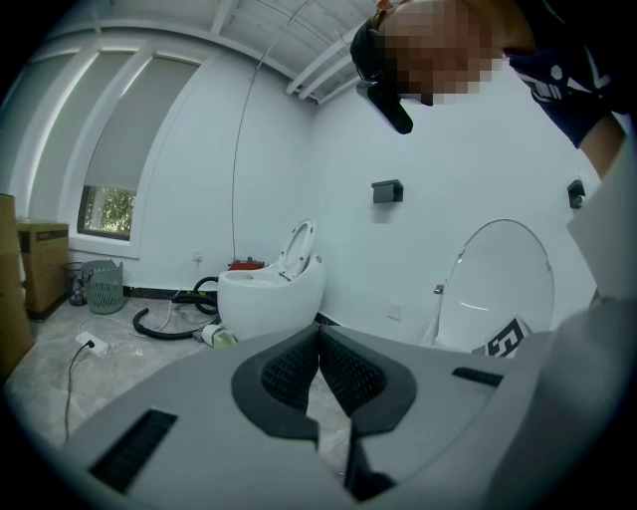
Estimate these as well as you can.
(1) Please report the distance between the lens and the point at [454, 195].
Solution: approximately 64.8 centimetres
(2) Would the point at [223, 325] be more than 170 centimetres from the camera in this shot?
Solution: nope
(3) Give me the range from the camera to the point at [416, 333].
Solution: approximately 73.0 centimetres
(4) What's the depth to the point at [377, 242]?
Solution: approximately 99.5 centimetres
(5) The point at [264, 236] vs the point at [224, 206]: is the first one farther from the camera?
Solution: yep
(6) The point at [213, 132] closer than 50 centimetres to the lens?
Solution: nope
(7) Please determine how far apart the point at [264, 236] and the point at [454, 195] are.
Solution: approximately 166.4 centimetres
